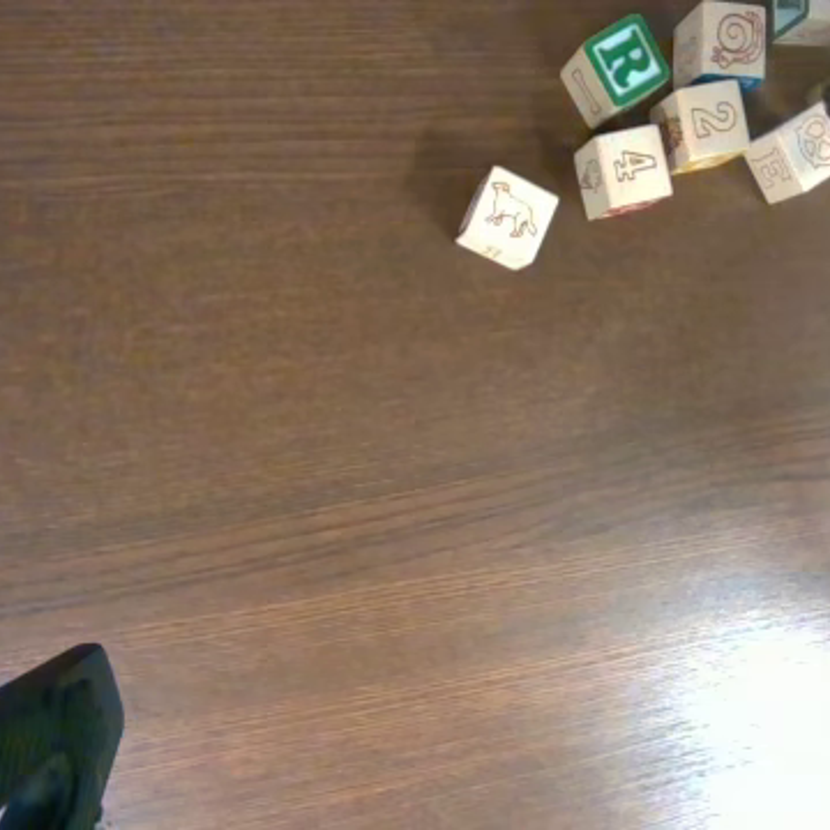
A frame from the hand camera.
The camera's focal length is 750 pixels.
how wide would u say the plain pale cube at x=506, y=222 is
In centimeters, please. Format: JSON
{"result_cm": 3}
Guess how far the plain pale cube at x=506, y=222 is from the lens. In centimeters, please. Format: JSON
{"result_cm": 30}
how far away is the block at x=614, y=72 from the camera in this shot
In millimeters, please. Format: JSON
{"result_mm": 308}
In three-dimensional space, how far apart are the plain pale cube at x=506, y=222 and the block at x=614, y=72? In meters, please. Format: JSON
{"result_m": 0.08}
